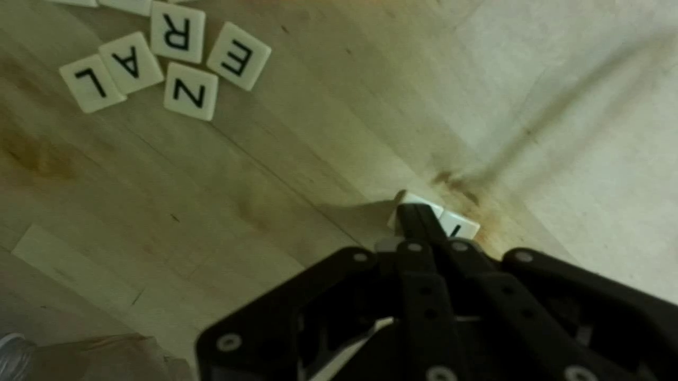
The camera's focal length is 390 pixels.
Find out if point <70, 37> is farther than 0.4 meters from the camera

no

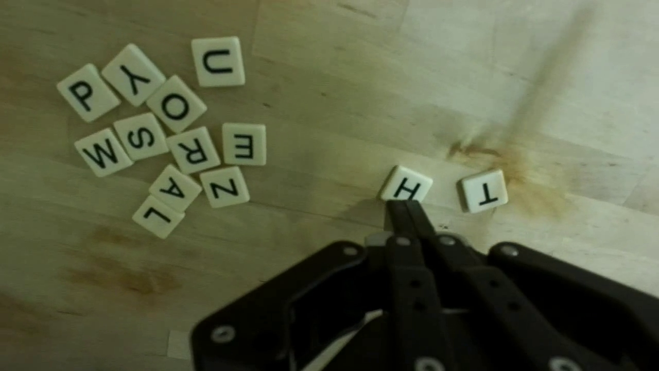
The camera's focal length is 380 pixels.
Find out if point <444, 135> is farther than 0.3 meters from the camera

no

